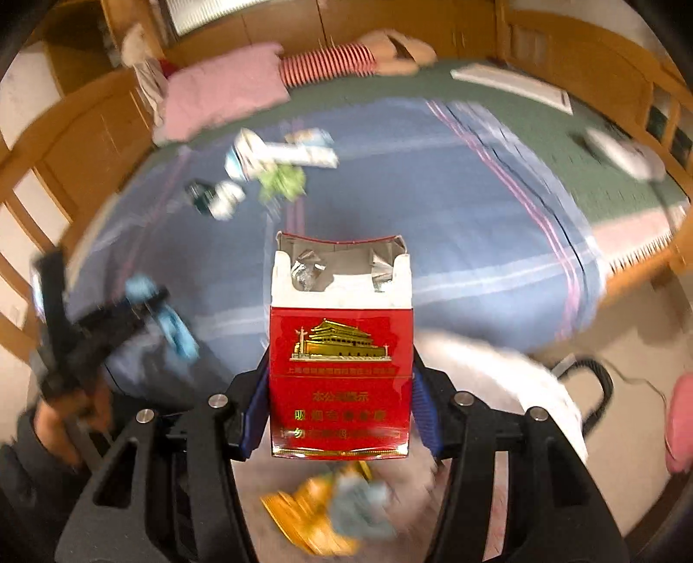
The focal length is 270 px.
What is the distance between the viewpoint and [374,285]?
0.102 m

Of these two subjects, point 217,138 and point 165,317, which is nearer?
point 165,317

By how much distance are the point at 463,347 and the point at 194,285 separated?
32.6 centimetres

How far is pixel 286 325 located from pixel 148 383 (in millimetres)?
317

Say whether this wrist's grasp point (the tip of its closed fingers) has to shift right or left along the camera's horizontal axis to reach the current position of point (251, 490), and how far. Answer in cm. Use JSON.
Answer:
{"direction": "left", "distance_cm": 8.3}

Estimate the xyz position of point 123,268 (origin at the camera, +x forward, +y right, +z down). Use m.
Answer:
(0.384, -0.424, -0.025)

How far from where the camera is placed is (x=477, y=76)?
29.31 inches

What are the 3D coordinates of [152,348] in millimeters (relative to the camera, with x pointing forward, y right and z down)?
(275, -250, 88)

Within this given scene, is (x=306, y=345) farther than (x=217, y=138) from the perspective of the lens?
No

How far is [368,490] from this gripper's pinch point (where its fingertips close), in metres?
0.159

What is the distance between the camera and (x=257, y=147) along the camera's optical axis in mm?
375

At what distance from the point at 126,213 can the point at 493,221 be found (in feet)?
2.623

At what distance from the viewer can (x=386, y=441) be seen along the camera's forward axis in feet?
0.293

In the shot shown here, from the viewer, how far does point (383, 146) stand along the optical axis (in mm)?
442

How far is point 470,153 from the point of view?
39.2 centimetres

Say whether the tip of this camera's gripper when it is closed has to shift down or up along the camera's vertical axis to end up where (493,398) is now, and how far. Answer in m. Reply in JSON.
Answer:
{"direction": "down", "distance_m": 0.044}

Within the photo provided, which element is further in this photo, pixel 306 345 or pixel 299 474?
pixel 299 474

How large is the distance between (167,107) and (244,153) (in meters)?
0.728

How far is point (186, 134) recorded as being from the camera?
75.1cm

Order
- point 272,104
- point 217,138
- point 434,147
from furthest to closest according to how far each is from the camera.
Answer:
1. point 272,104
2. point 217,138
3. point 434,147

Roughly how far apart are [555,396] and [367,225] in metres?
0.275

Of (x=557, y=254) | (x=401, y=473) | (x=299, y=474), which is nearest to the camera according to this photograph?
(x=401, y=473)

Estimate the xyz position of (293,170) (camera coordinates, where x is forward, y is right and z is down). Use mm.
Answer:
(392, -78, -175)

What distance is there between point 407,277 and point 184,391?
312mm

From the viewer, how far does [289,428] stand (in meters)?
0.089

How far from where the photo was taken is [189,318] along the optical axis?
29.2 centimetres

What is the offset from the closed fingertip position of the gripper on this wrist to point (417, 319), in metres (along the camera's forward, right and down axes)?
(0.124, 0.072, 0.001)
